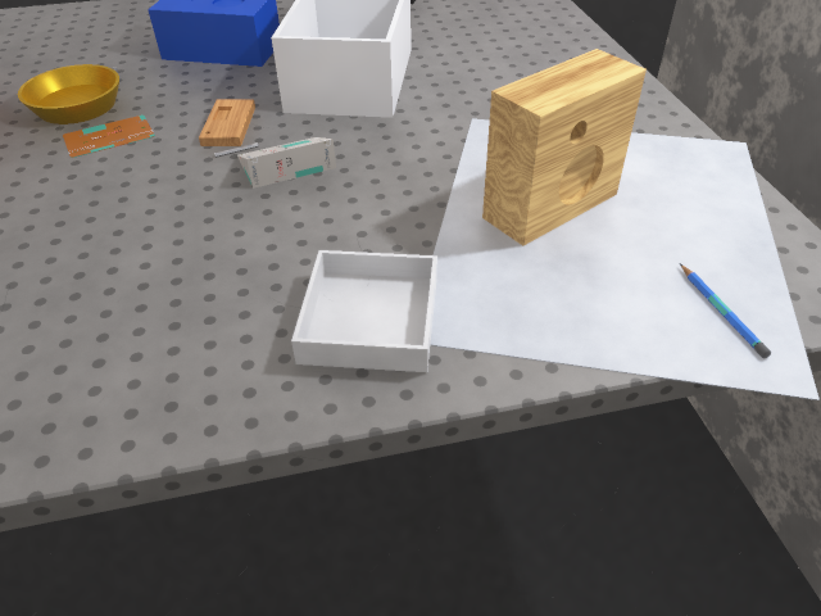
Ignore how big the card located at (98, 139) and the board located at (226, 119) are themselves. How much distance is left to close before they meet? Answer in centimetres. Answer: 5.4
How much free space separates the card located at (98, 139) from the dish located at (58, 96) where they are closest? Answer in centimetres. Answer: 1.6
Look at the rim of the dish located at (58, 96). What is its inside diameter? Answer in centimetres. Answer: 9.9
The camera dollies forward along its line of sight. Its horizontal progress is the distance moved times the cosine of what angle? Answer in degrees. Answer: 44
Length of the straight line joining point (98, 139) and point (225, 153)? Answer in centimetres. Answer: 14.6
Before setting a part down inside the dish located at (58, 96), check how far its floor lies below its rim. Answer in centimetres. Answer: 1.9
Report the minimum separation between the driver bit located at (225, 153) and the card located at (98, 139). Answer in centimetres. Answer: 8.4
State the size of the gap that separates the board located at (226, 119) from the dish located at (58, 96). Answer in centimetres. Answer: 11.0
